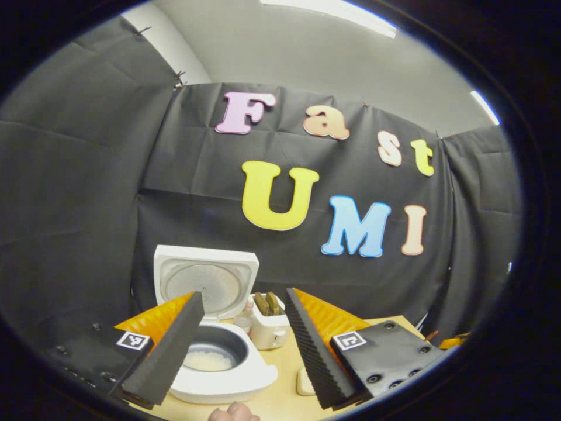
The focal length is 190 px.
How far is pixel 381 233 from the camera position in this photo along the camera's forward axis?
887 mm

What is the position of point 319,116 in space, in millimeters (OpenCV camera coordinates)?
(252, -602, 934)

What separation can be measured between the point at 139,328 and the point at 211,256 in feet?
1.112

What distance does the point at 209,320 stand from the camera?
432 mm

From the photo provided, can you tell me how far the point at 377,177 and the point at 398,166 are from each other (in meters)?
0.197

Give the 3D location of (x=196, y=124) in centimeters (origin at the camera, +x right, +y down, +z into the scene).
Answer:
(-45.0, -55.9, 87.2)

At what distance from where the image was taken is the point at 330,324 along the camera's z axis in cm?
8.9

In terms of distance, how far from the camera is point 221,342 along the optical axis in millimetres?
393

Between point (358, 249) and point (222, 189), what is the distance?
75.9cm

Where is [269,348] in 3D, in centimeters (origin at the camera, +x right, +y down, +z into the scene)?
(-0.7, 54.1, 47.9)

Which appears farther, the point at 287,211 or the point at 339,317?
the point at 287,211

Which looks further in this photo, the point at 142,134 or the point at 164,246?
the point at 142,134

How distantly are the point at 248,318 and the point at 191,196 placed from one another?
0.667 m

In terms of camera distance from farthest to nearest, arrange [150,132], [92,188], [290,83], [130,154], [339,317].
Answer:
[290,83] > [150,132] > [130,154] > [92,188] > [339,317]

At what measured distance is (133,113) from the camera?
23.28 inches

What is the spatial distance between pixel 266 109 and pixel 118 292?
1.386 metres

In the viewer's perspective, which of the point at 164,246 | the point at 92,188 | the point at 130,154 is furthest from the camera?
the point at 130,154

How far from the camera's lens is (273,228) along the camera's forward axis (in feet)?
2.809

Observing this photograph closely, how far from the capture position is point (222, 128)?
2.920 feet

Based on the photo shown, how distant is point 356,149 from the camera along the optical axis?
918 millimetres

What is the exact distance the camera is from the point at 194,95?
909mm

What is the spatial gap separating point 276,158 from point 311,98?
0.552 m

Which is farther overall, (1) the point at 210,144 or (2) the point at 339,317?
(1) the point at 210,144
